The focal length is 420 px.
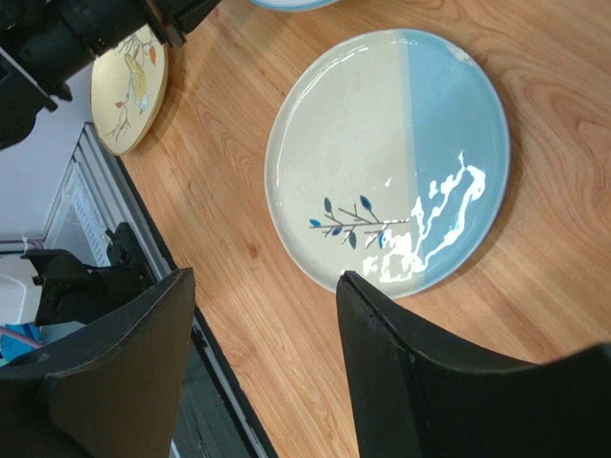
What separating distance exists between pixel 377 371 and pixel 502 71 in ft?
0.85

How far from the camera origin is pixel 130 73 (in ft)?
1.83

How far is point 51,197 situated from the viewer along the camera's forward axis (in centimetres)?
74.2

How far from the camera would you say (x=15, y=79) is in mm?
314

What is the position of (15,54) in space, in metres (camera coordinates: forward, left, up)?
(0.312, 0.233, 0.141)

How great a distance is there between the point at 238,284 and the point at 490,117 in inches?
11.21

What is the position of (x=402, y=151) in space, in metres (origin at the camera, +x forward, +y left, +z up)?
(0.322, -0.071, 0.058)

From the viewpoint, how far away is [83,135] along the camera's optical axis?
2.217ft

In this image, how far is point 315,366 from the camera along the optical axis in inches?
15.13

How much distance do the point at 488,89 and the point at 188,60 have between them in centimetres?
35.6

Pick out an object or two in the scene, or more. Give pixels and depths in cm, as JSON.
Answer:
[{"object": "yellowish round plate", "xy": [132, 88], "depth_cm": 55.5}]

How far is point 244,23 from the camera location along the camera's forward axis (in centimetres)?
43.4

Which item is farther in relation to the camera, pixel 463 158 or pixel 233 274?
pixel 233 274

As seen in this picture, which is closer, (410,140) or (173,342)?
(173,342)

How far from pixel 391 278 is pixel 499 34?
0.18 meters

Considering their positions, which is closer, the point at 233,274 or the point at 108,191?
the point at 233,274

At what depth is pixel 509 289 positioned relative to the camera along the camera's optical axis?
286mm

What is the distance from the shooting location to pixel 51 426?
5.3 cm
